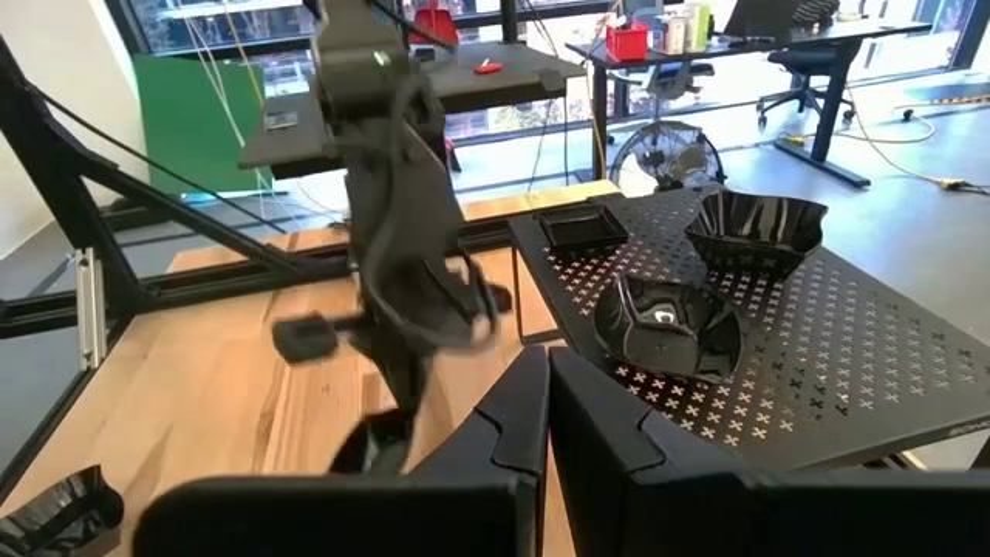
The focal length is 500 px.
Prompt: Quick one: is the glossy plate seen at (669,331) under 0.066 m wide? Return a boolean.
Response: false

